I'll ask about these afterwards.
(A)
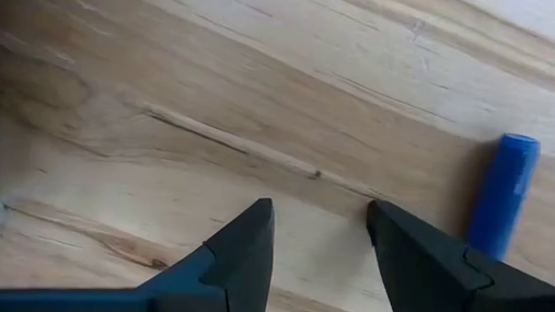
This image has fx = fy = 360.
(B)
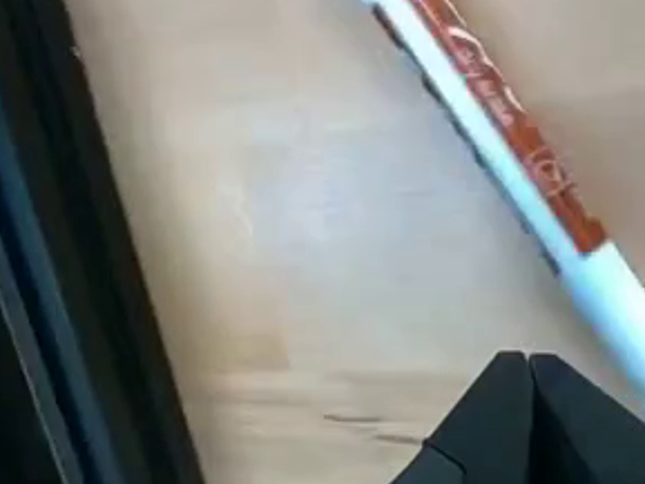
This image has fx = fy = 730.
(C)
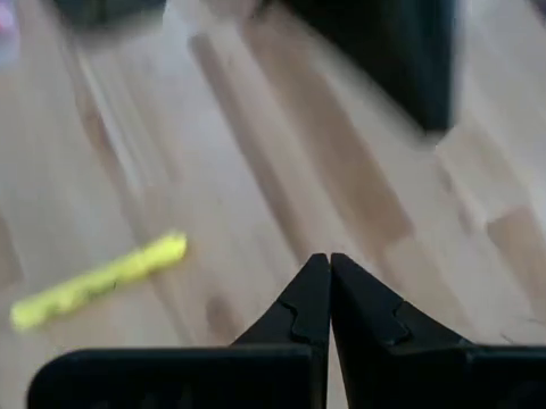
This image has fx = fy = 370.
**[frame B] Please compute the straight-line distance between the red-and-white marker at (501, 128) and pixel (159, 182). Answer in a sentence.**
Going straight from the red-and-white marker at (501, 128) to pixel (159, 182) covers 7.5cm.

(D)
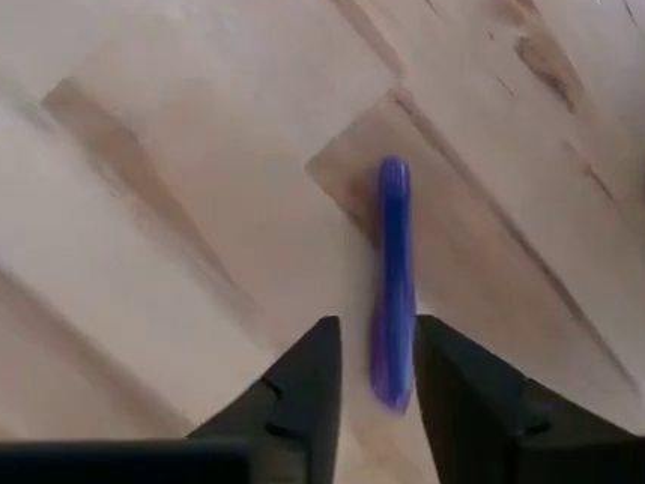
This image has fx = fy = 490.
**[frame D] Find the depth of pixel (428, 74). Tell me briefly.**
The camera is separated from pixel (428, 74) by 15.3cm.

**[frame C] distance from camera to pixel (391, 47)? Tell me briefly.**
The camera is separated from pixel (391, 47) by 11.1cm.

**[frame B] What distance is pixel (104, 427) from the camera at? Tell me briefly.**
Pixel (104, 427) is at a depth of 16.6cm.

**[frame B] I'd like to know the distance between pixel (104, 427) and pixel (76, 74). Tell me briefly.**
Between pixel (104, 427) and pixel (76, 74), the distance is 7.3cm.

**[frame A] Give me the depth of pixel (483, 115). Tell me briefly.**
The distance from the camera to pixel (483, 115) is 8.8cm.

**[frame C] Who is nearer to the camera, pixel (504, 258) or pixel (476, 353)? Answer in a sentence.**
From the camera's viewpoint, the closer of pixel (504, 258) and pixel (476, 353) is pixel (476, 353).

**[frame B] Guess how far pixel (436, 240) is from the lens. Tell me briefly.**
The range from the camera to pixel (436, 240) is 11.8cm.

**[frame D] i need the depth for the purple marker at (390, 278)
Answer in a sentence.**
Looking through the camera, the purple marker at (390, 278) is about 16.2cm away.

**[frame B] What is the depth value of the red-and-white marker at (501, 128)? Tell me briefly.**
The depth at the red-and-white marker at (501, 128) is 10.1cm.

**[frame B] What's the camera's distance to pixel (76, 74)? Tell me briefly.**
The depth at pixel (76, 74) is 15.3cm.

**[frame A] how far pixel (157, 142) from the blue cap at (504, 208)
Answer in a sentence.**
The distance from pixel (157, 142) to the blue cap at (504, 208) is 9.6cm.

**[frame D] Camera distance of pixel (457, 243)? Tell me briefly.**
Along the camera's viewing axis, pixel (457, 243) is 16.8cm out.

